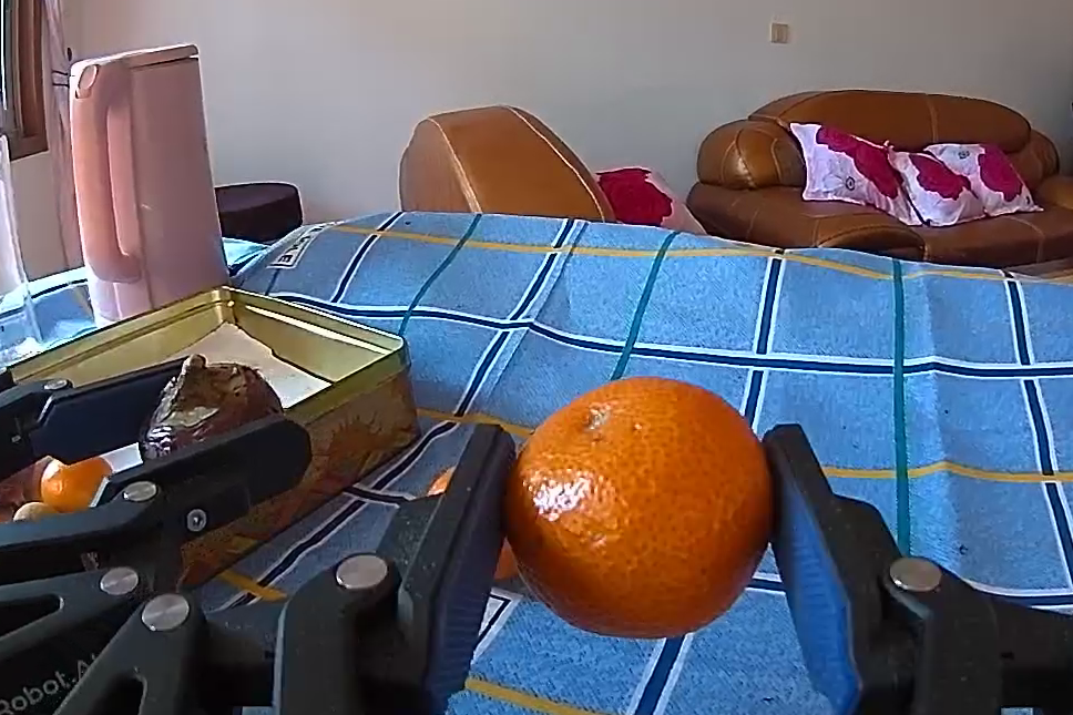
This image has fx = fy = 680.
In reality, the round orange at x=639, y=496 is four centimetres wide.
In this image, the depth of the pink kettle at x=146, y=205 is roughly forty-three centimetres.
